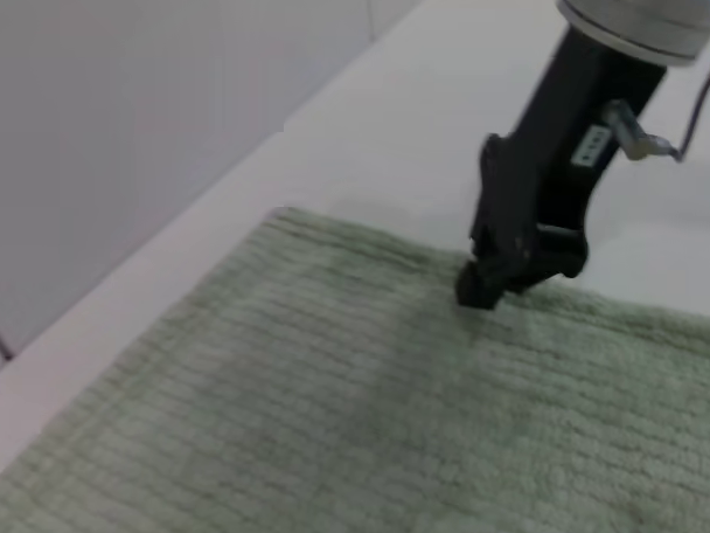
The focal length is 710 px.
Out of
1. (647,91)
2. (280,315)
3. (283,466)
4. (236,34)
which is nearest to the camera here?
(647,91)

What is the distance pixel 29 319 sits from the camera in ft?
1.34

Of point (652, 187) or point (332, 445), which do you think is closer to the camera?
point (332, 445)

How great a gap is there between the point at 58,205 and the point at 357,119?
0.749 ft

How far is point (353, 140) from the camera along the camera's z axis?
51.6 centimetres

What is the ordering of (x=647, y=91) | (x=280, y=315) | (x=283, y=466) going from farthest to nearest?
(x=280, y=315), (x=283, y=466), (x=647, y=91)

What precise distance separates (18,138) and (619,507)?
0.33 m

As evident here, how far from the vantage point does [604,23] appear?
0.24m

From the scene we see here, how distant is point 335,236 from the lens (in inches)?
16.77

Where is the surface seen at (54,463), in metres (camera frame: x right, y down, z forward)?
(-0.137, 0.090, 0.327)

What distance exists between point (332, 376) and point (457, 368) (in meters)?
0.06

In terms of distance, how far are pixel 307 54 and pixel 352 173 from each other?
0.12m

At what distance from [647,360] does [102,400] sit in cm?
26.1

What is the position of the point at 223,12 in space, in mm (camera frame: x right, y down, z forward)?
(-84, -164, 461)

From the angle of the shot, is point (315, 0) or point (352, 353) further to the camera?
point (315, 0)

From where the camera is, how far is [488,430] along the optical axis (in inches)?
12.48

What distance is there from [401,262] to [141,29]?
0.20m

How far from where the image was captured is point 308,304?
0.39 m

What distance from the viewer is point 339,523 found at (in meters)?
0.29

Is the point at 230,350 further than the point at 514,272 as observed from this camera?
Yes

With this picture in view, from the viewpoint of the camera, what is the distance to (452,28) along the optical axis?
61.9 centimetres

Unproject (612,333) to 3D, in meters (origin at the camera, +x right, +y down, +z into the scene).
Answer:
(0.124, 0.032, 0.347)

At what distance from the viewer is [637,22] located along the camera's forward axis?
0.23m
